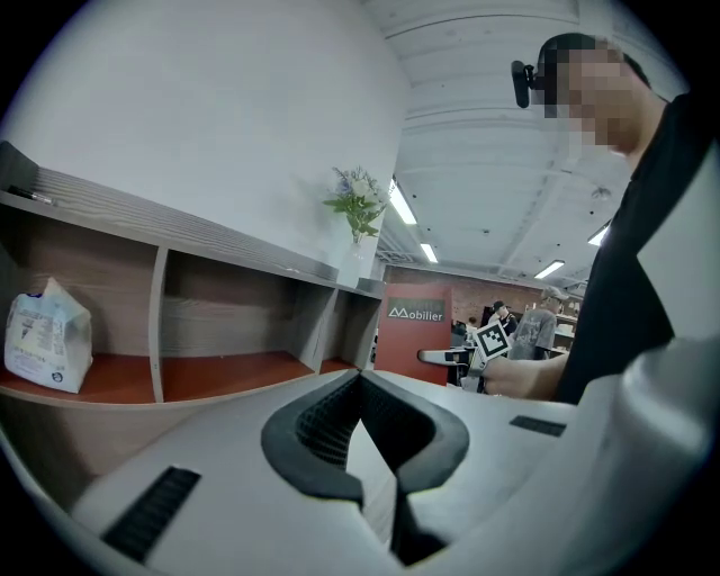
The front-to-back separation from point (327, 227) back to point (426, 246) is 315.6 centimeters.
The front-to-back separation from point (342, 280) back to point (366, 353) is 10.4 centimeters.
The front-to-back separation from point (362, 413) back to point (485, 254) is 341.9 centimeters.
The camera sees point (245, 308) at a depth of 33.8 centimeters.
